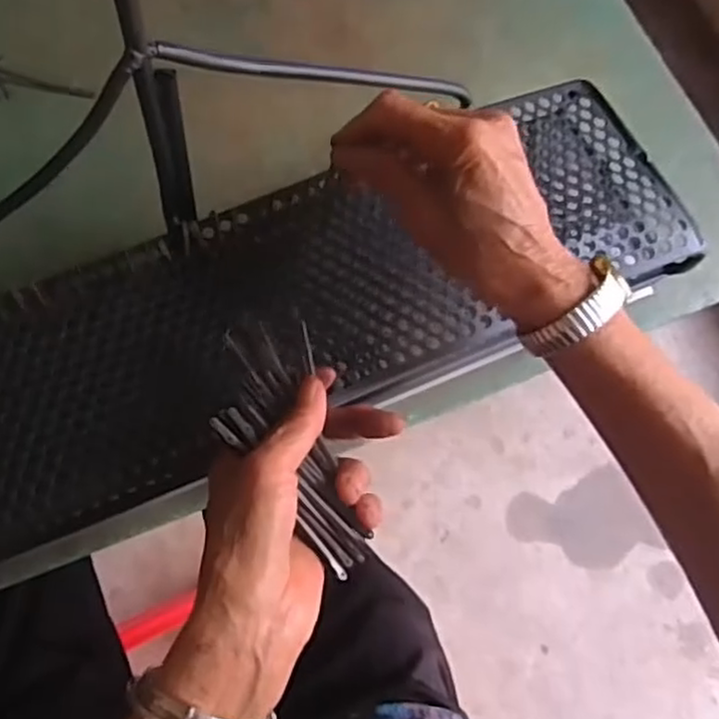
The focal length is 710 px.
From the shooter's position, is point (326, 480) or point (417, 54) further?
point (417, 54)

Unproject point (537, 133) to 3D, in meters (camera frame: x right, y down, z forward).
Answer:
(0.111, -0.151, 0.496)

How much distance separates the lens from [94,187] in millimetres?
505

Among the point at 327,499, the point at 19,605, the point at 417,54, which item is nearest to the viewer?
the point at 327,499

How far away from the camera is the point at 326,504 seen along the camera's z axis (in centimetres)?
35.8

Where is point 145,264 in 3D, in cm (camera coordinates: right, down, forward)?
(-13.5, -5.9, 41.9)

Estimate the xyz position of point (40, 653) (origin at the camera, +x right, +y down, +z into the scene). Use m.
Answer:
(-0.240, 0.219, 0.498)

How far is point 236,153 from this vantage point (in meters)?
0.558

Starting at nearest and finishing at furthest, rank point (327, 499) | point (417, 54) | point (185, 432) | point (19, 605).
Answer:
point (327, 499) < point (185, 432) < point (19, 605) < point (417, 54)

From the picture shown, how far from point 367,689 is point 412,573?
0.642 m

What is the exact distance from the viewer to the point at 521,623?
1.160 meters

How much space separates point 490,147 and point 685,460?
17.3 centimetres

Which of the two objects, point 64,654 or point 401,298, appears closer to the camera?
point 401,298

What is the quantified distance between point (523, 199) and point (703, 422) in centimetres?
13.5

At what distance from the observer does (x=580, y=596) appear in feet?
3.935

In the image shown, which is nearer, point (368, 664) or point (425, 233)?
point (425, 233)

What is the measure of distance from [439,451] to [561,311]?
2.747ft

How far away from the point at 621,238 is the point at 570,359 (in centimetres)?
14.1

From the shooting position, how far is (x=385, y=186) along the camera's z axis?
0.388 m

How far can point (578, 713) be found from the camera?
44.28 inches

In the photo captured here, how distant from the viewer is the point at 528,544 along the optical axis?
1.199 metres

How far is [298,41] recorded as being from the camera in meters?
0.584

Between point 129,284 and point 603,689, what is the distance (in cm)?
106.4
